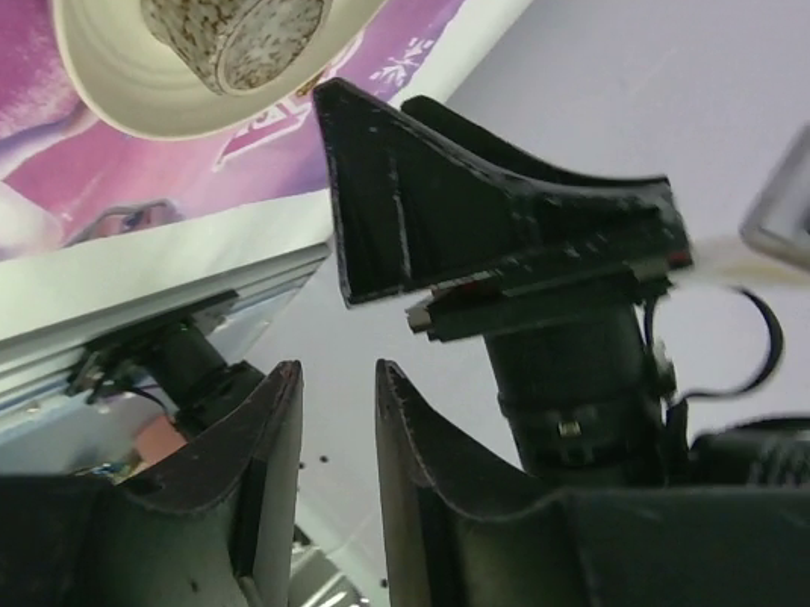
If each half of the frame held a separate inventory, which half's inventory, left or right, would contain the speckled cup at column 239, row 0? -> Left
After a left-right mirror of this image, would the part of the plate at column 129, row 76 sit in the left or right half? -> Right
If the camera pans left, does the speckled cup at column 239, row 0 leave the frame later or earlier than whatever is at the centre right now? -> Later
